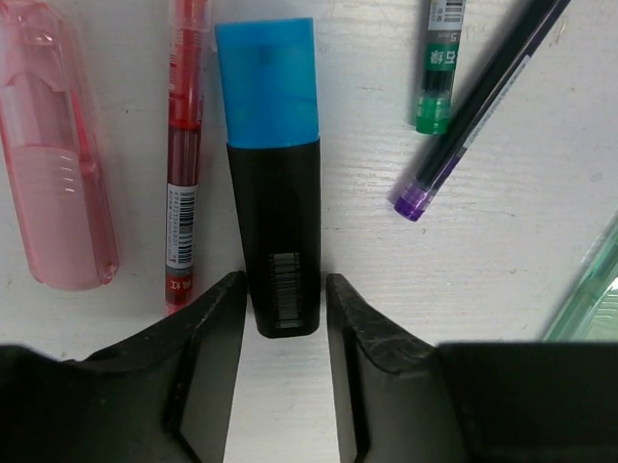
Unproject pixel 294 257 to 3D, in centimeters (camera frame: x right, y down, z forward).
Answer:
(-0.5, 0.9, 13.2)

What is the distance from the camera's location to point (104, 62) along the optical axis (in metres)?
0.113

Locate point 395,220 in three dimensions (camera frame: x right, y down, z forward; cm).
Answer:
(3.1, -0.4, 14.4)

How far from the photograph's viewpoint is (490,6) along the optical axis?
0.116 meters

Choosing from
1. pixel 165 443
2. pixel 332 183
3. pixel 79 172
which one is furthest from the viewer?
pixel 332 183

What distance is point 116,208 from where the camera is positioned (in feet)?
0.433

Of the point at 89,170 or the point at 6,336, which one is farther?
the point at 6,336

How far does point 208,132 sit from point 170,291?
56 mm

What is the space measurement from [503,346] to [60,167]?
12.1 centimetres

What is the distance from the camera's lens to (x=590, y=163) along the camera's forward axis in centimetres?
14.1

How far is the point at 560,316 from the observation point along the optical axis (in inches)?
6.63

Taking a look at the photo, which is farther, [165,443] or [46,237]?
[46,237]

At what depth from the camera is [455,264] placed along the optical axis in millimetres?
154

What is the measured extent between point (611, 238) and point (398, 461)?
0.146m

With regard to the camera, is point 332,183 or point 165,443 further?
point 332,183

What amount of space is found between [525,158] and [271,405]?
0.468 ft

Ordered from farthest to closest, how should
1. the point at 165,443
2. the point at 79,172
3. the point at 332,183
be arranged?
the point at 332,183, the point at 79,172, the point at 165,443

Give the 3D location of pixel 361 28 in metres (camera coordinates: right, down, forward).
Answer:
(0.015, -0.058, 0.115)

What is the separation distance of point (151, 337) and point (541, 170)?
0.135 metres

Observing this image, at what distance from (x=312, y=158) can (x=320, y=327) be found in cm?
7.4

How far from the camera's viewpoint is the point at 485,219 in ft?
0.482

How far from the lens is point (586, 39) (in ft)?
0.403

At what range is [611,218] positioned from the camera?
0.151m
